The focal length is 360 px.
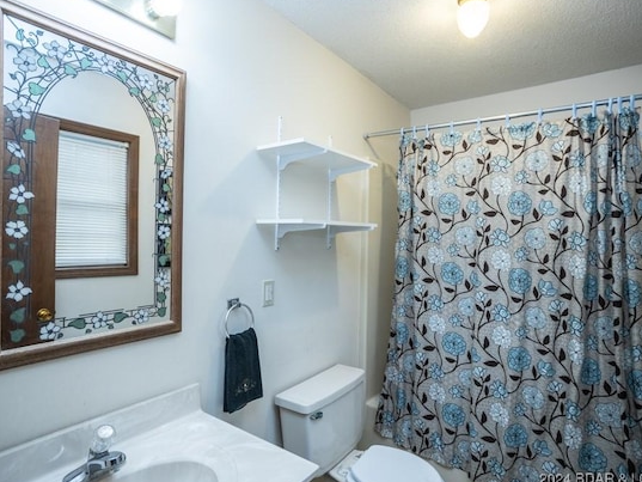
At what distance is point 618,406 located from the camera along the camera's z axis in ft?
5.33

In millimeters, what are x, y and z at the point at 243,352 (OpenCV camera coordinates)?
(-298, 425, 1394)

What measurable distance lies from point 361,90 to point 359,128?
233 mm

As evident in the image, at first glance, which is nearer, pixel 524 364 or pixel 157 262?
pixel 157 262

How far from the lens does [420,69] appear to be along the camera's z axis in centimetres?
210

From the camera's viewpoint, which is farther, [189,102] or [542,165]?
[542,165]

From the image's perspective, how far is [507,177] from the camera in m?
1.86

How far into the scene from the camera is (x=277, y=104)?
1.63m

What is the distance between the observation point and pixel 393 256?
2620 millimetres

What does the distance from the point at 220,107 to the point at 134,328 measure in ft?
2.78

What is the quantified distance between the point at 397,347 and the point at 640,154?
1.53m

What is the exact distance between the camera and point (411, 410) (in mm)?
2109

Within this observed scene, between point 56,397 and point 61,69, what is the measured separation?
88cm

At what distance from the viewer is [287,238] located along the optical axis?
67.4 inches

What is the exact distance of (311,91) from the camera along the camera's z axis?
71.6 inches

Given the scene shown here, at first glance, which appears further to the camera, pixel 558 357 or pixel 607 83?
pixel 607 83

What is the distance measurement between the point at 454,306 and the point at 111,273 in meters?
1.64

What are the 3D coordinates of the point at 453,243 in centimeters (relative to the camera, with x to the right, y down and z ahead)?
(73, 1, 199)

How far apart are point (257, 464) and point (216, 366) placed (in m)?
0.46

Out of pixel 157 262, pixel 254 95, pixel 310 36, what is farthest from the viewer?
pixel 310 36

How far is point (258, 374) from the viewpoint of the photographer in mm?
1437

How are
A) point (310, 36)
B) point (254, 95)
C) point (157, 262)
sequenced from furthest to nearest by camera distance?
point (310, 36) → point (254, 95) → point (157, 262)

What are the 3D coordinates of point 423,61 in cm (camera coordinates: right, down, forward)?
(57, -99, 200)
